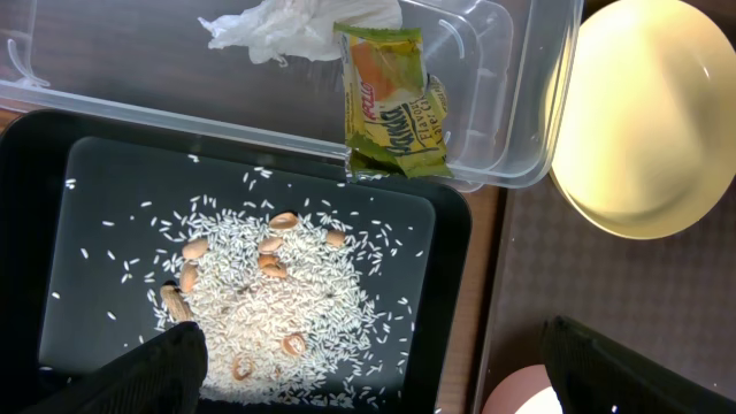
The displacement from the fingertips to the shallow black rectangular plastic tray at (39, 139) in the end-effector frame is 18.7 cm to the left, 1.5 cm up and 13.4 cm forward.
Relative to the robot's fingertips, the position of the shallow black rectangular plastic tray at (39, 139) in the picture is higher.
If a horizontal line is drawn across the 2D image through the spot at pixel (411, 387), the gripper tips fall above it.
